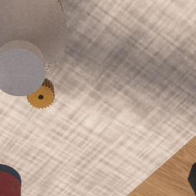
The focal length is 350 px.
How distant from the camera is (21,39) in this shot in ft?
0.661

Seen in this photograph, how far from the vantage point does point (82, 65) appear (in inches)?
16.55

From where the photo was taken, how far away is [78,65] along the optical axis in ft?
1.376

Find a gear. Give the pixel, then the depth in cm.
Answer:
[42,95], 41.8 cm

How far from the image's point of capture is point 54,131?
463 millimetres

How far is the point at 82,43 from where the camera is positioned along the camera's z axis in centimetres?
40.6

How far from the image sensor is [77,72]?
424mm

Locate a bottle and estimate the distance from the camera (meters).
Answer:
(22,25), 0.209 meters

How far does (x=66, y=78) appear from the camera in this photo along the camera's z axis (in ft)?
1.398

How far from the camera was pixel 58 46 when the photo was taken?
237 millimetres
